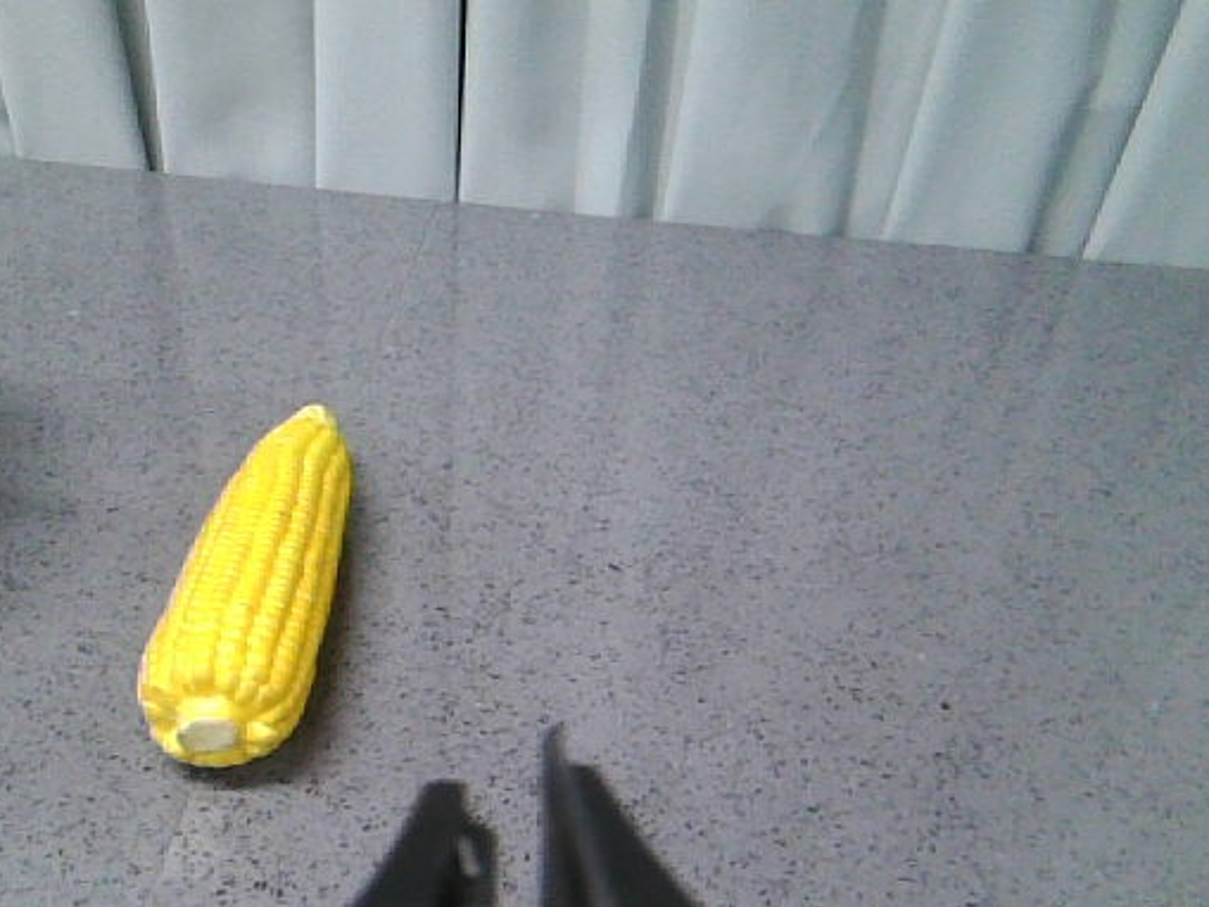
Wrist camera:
How wide do my fingers need to spread to hold the corn located at (255, 587)?
about 49 millimetres
Find the distance between the corn located at (255, 587) and the camera.
about 354 millimetres
